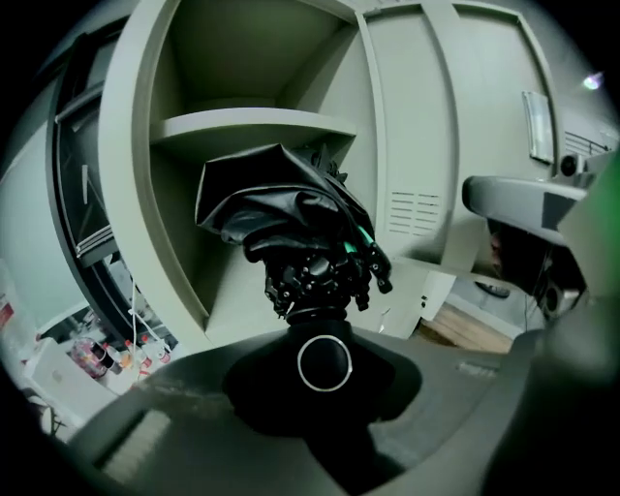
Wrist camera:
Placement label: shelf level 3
Q1. Distance of point (423, 263) relative to the shelf at (252, 125)?
A1. Around 27.8 cm.

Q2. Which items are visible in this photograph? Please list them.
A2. Black robotic hand, black pouch-like item, metal cabinet, bottles, window

Q3. Give me the range from the camera to point (402, 206).
A3. Around 18.2 cm.

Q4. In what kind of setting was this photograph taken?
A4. Indoors, beside a pale metal cabinet

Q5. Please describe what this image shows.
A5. A wide-angle view shows a black mechanical hand with a glossy black, folded item in front of a pale cabinet with an open shelved compartment.

Q6. distance from camera to the shelf at (252, 125)?
A6. Around 11.9 cm.

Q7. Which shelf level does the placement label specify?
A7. Level 3

